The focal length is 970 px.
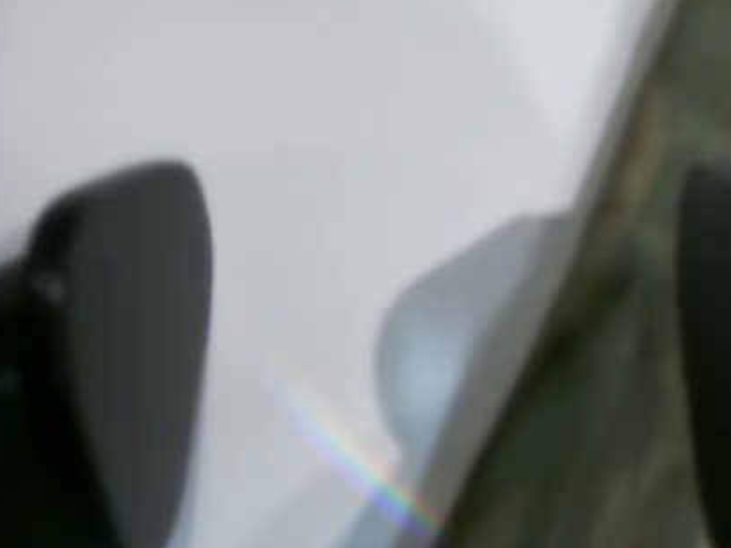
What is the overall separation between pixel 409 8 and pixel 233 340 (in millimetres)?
53

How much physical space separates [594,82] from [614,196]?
17 mm

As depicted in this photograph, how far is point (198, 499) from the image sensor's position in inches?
5.00

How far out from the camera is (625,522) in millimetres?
127

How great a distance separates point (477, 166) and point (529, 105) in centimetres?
1.2

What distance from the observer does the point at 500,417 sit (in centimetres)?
13.1

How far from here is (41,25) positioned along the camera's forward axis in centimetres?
13.3

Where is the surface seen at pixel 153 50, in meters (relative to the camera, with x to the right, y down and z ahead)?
(-0.028, -0.030, 0.134)

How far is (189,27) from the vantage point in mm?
135

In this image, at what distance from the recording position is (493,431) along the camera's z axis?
13.0cm

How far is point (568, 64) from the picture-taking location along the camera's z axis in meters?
0.14

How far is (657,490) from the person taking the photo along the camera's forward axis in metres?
0.13

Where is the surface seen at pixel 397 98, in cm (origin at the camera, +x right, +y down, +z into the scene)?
(0.5, -2.5, 13.6)

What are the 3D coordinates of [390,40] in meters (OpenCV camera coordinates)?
(0.004, -0.033, 0.137)

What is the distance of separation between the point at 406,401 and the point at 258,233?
0.03 m

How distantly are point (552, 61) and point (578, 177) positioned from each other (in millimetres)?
17

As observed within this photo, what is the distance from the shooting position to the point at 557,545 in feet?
0.41
